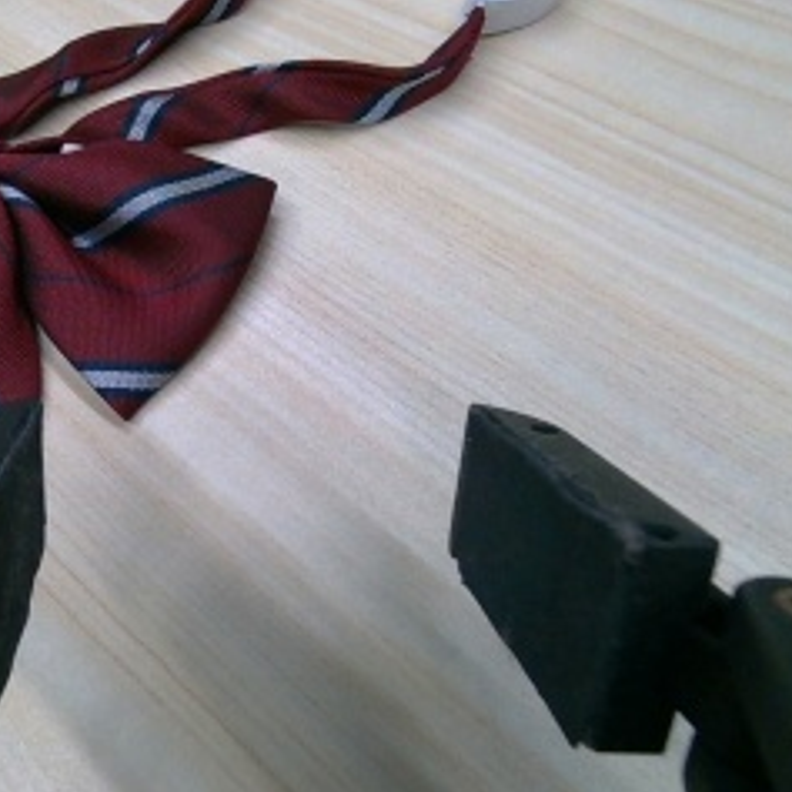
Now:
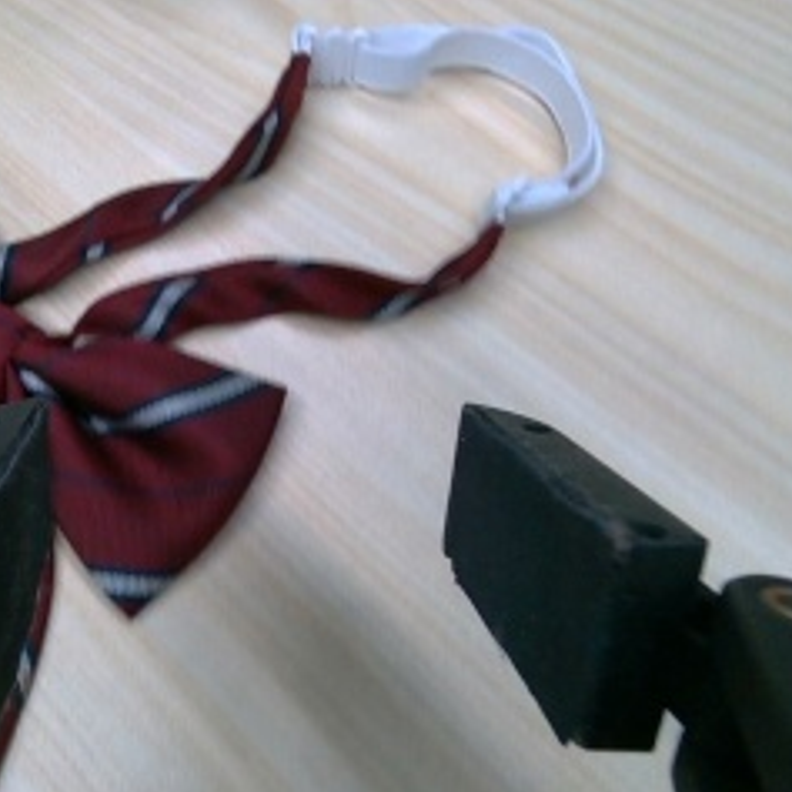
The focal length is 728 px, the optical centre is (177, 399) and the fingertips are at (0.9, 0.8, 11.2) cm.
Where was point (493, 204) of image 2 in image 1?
out of view
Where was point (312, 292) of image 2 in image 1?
[297, 97]
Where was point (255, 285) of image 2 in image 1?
[237, 97]
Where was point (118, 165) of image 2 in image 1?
[87, 19]
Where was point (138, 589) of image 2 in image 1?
[131, 385]
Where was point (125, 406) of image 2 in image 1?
[108, 201]
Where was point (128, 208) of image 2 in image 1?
[99, 49]
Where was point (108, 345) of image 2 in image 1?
[89, 149]
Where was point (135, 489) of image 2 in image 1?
[123, 288]
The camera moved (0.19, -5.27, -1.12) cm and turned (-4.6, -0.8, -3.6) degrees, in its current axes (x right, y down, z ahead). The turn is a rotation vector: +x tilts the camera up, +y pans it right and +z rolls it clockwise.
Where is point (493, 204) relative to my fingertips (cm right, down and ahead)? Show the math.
Same point in image 1: out of view, so can't triangulate
Estimated depth ≈ 17.1 cm
Right of the camera = (x − centre x) × depth / focal length = (493 − 177) × 17.1 / 728 = 7.4 cm
Down from the camera = (y − centre y) × depth / focal length = (204 − 399) × 17.1 / 728 = -4.6 cm
Offset = (right, down, depth) − fingertips = (7.4, -4.6, 17.1) − (0.9, 0.8, 11.2) = (6.5, -5.4, 5.9) cm
Between the fingers? no
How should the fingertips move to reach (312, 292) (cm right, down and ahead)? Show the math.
Same point in image 1: (297, 97)
Lens distortion: small
Corrected for the turn = (297, 97) rotated by (4.6, 0.8, 3.6) degrees = (334, 34)
Shift in y = 34 − 292 = -258 px
Pixels from centre = 34 − 399 = -365 px
Depth = (focal length × move down − pixels from centre × move ahead) / shift = (728 × (-5.27) − (-365) × (-1.12)) / (-258) = (-3836.56 − 408.8) / (-258) = -4245.36 / (-258) = 16.5 cm
Right of the camera = (x − centre x) × depth / focal length = (312 − 177) × 16.5 / 728 = 3.1 cm
Down from the camera = (y − centre y) × depth / focal length = (292 − 399) × 16.5 / 728 = -2.4 cm
Offset = (right, down, depth) − fingertips = (3.1, -2.4, 16.5) − (0.9, 0.8, 11.2) = (2.2, -3.2, 5.3) cm
Between the fingers? no
